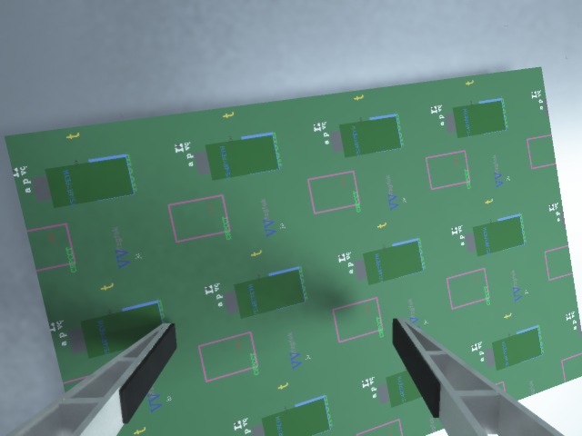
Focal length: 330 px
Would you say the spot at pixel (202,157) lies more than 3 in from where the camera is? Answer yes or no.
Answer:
Yes.
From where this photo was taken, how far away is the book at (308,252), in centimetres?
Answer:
14.0 cm.
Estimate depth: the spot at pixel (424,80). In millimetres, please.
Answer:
164 mm.
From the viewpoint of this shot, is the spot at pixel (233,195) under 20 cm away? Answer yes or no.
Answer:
Yes.
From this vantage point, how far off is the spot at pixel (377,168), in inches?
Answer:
5.7 in.
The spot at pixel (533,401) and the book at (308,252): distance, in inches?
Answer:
6.1 in.
